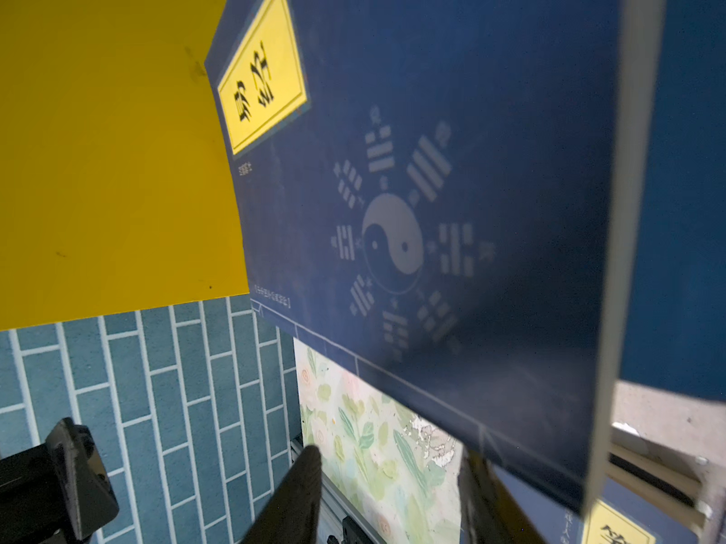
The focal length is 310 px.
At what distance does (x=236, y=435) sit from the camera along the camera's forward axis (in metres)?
0.562

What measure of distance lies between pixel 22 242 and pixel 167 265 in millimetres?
54

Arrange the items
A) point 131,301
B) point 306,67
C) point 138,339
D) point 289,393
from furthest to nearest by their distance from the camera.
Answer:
point 289,393 > point 138,339 > point 131,301 > point 306,67

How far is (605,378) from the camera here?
45 millimetres

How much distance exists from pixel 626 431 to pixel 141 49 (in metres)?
0.331

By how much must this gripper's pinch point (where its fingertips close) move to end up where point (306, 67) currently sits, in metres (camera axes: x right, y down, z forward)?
(-0.022, -0.111, 0.004)

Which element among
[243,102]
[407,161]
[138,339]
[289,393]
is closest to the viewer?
[407,161]

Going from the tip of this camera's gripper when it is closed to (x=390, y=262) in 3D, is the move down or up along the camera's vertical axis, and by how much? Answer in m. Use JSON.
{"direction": "up", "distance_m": 0.056}

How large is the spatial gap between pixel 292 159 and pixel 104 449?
0.553m

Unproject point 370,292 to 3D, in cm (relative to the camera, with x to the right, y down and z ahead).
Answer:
(0.3, 0.6, 9.1)

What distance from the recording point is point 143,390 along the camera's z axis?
48.0cm

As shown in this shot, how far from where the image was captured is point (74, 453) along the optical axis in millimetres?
181

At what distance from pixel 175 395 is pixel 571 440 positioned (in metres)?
0.586

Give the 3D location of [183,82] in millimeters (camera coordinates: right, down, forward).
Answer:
(-99, -99, 184)

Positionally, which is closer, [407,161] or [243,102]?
[407,161]

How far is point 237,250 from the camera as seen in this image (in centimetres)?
20.2

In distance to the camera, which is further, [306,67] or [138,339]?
[138,339]

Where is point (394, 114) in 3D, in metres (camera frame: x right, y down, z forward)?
(0.007, -0.033, 0.069)

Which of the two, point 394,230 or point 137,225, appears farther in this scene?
point 137,225

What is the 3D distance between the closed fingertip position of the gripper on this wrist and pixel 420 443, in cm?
24.9

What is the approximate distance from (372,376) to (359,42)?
8.6 centimetres

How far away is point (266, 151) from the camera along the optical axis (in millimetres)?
134

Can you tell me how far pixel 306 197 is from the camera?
11.3cm

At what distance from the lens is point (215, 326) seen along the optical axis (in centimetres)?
53.6

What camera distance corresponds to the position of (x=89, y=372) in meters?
0.446

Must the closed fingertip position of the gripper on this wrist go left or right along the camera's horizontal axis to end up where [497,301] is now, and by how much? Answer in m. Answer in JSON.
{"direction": "right", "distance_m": 0.020}

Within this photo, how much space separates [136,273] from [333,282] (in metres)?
0.127
